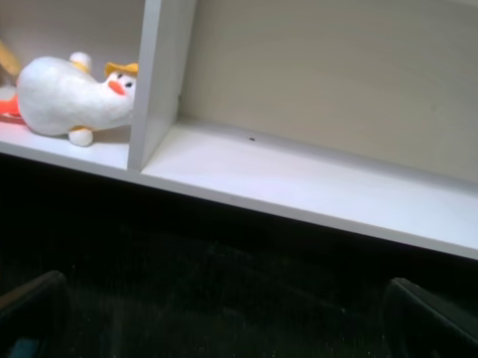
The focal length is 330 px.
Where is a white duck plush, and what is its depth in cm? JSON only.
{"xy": [74, 106], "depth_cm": 31.2}
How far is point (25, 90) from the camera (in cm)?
31.0
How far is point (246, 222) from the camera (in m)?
0.435
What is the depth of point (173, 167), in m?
0.336
